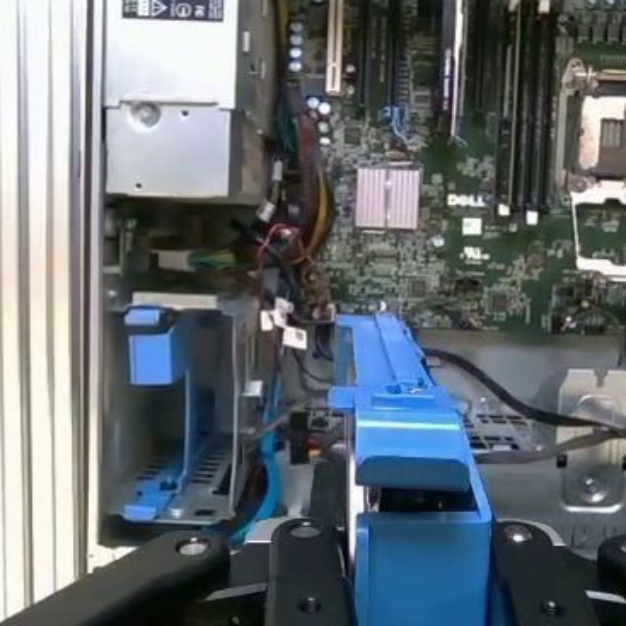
> How wide does the small silver chip at (389,191) measure?
about 4.5 cm
> camera to the small silver chip at (389,191) distance pls
about 48.2 cm
